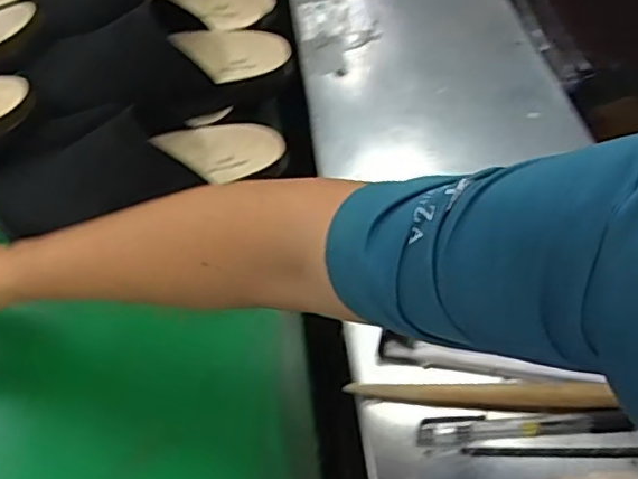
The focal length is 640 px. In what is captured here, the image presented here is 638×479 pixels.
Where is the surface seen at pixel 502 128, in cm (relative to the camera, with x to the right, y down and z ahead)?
(17.3, -10.8, 63.5)

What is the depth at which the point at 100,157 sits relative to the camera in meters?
0.527

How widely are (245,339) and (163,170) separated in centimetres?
16.2

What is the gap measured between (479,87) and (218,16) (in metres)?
0.290

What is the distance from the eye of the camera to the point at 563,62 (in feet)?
2.138

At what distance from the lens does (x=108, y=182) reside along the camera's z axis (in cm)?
53.5

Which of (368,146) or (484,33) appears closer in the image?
(368,146)

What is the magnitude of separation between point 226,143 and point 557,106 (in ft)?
1.045

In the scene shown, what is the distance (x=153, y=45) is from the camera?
22.54 inches

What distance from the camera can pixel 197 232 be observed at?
360 mm

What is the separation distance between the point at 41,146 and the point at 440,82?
407mm

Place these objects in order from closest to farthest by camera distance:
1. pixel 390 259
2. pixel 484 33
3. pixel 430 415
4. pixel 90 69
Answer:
pixel 390 259
pixel 430 415
pixel 90 69
pixel 484 33

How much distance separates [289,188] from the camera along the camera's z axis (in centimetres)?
36.3

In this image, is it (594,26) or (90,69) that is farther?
(594,26)

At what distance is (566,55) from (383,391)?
39.6cm

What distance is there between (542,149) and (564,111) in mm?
49

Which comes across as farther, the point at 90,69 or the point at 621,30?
the point at 621,30

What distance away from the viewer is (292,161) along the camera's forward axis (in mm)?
603

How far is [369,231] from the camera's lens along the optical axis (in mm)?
312

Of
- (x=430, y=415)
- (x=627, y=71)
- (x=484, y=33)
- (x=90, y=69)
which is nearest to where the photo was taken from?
(x=430, y=415)

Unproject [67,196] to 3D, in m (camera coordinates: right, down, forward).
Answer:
(-0.223, -0.038, 0.541)

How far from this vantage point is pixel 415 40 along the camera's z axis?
28.55 inches

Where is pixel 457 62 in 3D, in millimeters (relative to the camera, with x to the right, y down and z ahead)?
(146, -191, 700)
